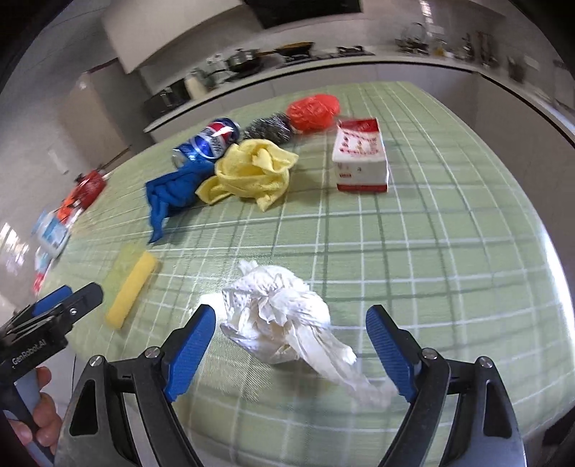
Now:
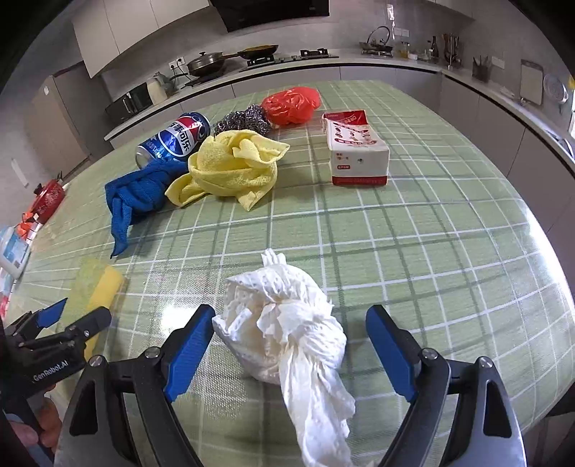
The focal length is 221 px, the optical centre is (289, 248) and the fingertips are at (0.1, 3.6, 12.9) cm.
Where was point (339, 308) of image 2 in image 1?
[322, 298]
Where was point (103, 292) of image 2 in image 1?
[140, 272]
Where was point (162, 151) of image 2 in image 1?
[195, 154]
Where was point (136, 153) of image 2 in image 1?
[172, 155]
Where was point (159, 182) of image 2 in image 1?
[191, 182]
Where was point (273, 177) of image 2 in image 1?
[285, 183]
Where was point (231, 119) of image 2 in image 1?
[256, 125]
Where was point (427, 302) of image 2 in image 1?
[401, 303]
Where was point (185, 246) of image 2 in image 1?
[209, 238]
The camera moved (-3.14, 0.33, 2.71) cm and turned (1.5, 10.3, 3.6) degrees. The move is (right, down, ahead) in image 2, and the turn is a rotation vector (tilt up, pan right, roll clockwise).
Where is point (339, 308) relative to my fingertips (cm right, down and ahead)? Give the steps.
Match in image 1: (322, 298)
Lens distortion: small
Without the rotation = (322, 298) rotated by (-1.5, -10.3, -3.6) degrees = (285, 303)
Parallax in x = 285 - 339 = -54 px
Pixels from centre = 285 - 289 = -4 px
Depth = (focal length * move right - pixels from centre * move ahead) / parallax = (221 * (-3.14) - (-4) * 2.71) / (-54) = (-693.94 - (-10.84)) / (-54) = -683.1 / (-54) = 12.7 cm
Right of the camera: about 3.0 cm
Down from the camera: about 3.6 cm
From the fingertips = (right, down, depth) - fingertips = (3.0, 3.6, 12.7) - (0.1, 3.6, 12.9) = (2.9, 0.0, -0.2) cm
Is that point where the fingertips would close? maybe
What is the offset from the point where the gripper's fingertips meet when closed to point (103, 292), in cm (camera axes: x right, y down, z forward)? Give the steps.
Match in image 1: (140, 272)
Lens distortion: too large to triangulate
Estimated depth: about 14.1 cm
Right of the camera: about -16.5 cm
Down from the camera: about 3.9 cm
From the fingertips = (right, down, depth) - fingertips = (-16.5, 3.9, 14.1) - (0.1, 3.6, 12.9) = (-16.6, 0.3, 1.2) cm
Is that point where the fingertips would close? no
